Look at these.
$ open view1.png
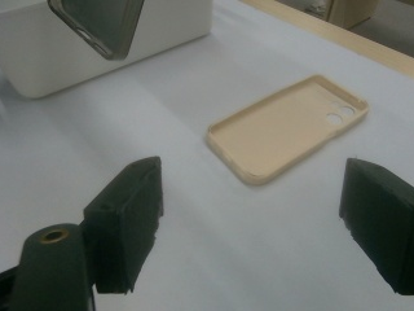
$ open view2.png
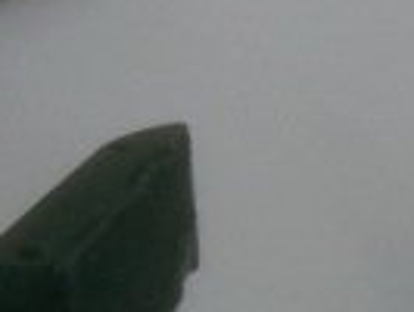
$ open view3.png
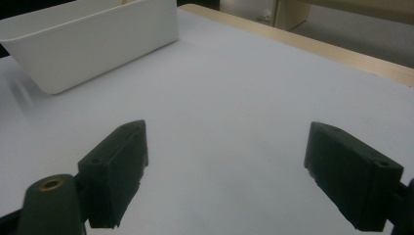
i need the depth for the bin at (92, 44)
12.8 inches

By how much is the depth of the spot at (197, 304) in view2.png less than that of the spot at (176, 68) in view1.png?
5.0 inches

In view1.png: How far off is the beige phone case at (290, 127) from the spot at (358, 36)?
11.5 inches

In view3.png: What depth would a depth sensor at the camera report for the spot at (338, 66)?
13.6 inches

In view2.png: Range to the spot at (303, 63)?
11.8 inches

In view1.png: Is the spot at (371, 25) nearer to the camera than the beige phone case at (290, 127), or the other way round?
the beige phone case at (290, 127)

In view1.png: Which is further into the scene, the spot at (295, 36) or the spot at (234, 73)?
the spot at (295, 36)

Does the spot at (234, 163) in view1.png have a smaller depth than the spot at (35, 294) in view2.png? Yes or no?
no

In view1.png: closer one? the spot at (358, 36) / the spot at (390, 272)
the spot at (390, 272)

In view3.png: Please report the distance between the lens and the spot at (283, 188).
8.1 inches

